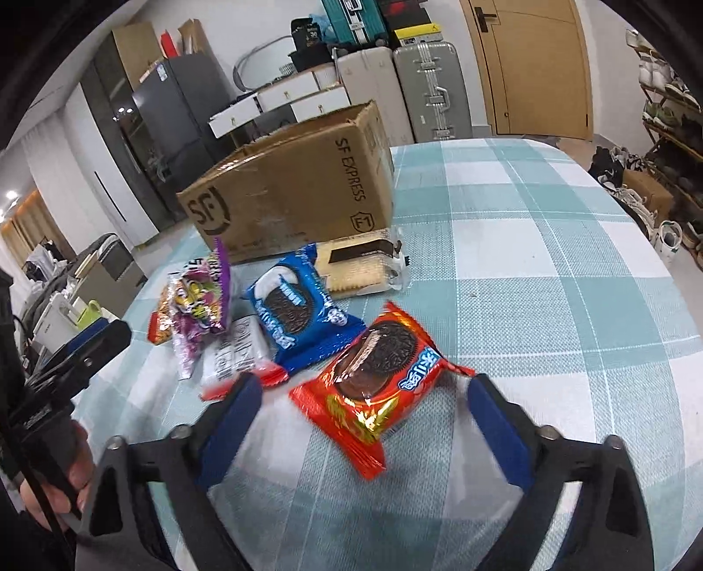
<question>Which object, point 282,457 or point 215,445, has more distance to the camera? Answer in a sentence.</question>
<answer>Looking at point 282,457 and point 215,445, the one further back is point 282,457.</answer>
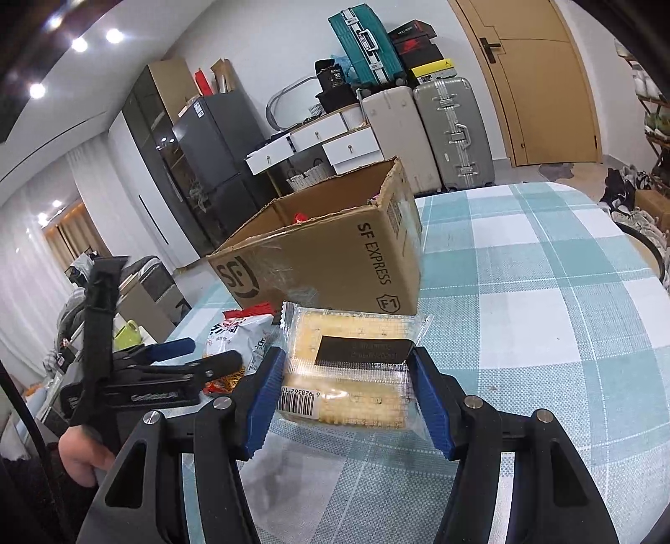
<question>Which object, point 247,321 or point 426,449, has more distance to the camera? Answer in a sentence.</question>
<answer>Looking at point 247,321 and point 426,449, the one further back is point 247,321.</answer>
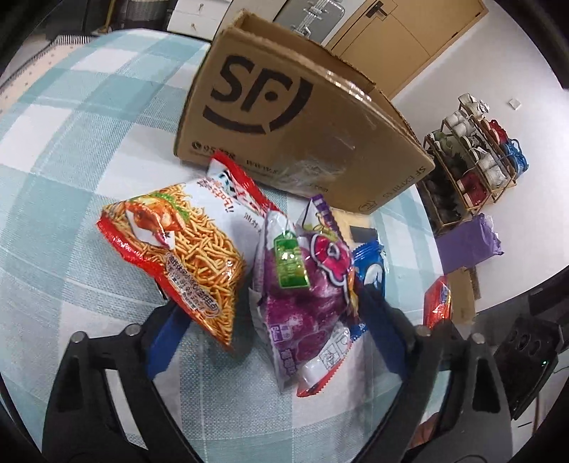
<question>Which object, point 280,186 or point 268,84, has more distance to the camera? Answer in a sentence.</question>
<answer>Looking at point 280,186 and point 268,84, the one further back is point 280,186.</answer>
